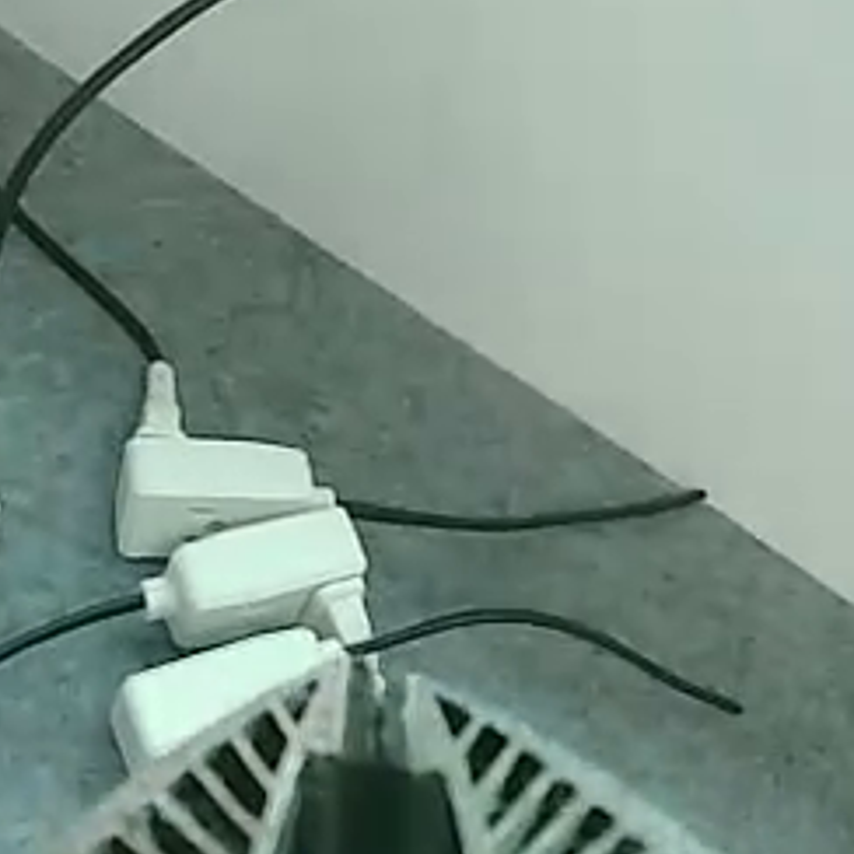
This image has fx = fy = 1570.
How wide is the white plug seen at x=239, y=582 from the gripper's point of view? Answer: Approx. 24 mm
